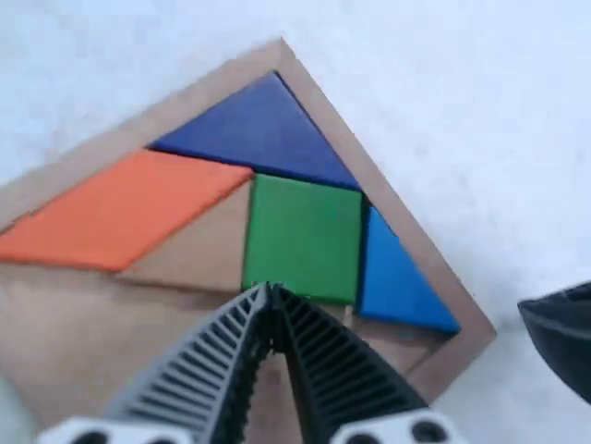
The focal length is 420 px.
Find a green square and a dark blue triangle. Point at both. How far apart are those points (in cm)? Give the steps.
Green square: at (305, 227), depth ≈ 14.0 cm
Dark blue triangle: at (259, 129), depth ≈ 14.3 cm
Gap across the image ≈ 3.7 cm
Depth gap = 14.3 - 14.0 = 0.3 cm
Straight-line distance = √(gap across the image² + depth gap²) = √(3.7² + 0.3²) = 3.7 cm
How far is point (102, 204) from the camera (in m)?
0.129
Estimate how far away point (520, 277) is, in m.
0.159
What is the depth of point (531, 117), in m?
0.179
